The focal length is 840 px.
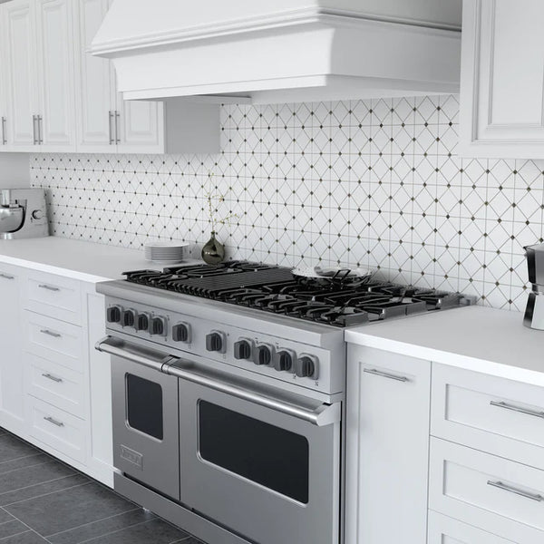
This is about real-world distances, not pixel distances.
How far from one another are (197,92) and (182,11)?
274 millimetres

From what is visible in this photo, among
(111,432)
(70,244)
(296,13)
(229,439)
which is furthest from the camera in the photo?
(70,244)

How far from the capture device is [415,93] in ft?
9.25

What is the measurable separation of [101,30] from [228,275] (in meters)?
1.07

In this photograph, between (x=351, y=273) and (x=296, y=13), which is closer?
(x=296, y=13)

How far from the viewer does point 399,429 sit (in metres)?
2.38

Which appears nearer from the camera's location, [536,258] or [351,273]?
[536,258]

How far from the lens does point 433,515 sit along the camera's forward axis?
2318mm

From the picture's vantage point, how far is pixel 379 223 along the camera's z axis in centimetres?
316

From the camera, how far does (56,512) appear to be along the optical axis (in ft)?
11.0

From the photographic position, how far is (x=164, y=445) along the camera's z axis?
10.2 feet

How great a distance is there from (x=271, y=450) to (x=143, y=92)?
4.73ft

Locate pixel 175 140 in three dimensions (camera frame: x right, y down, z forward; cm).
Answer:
(-42, -57, 363)

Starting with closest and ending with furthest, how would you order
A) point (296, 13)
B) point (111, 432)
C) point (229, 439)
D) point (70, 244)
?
point (296, 13) < point (229, 439) < point (111, 432) < point (70, 244)

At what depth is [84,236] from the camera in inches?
187

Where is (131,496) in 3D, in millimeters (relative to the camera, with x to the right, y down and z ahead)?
(-561, 899, 3352)

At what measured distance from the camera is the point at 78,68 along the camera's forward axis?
404 cm

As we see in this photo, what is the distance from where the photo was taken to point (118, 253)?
4164 millimetres

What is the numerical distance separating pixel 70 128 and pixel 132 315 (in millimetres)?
1413

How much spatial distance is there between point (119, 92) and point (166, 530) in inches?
70.1

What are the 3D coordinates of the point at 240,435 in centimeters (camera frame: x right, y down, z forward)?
(-10, 54, 277)

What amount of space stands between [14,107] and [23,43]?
0.36 metres

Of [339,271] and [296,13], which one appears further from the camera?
[339,271]
